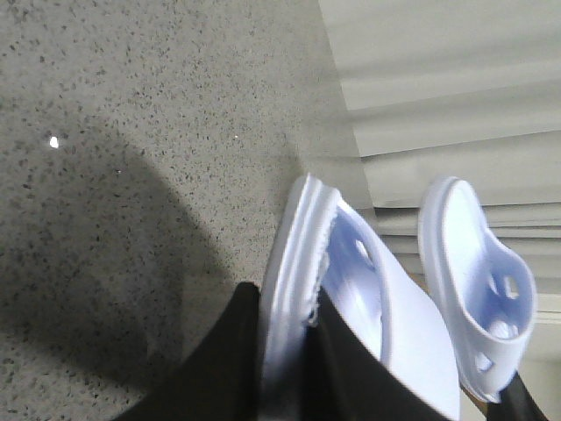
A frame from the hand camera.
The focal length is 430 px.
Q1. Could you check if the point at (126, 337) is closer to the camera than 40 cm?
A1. Yes

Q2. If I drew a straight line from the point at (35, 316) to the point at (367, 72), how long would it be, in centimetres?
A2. 60.4 cm

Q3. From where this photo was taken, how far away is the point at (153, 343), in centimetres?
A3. 23.5 cm

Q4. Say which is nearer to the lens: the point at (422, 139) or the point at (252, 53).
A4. The point at (252, 53)

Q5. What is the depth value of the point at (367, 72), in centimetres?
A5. 67.6 cm

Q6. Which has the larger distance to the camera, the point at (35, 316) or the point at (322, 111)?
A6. The point at (322, 111)

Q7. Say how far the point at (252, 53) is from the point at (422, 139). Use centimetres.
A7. 49.2 cm

